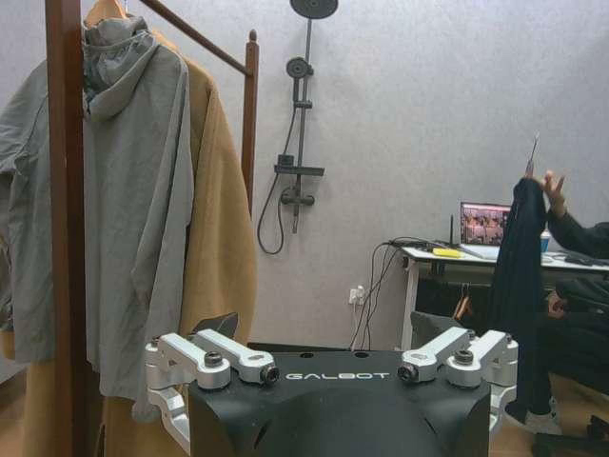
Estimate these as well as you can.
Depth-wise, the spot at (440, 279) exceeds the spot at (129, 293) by 112cm.
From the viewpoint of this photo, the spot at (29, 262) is 68cm away.
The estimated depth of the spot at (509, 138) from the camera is 216cm.
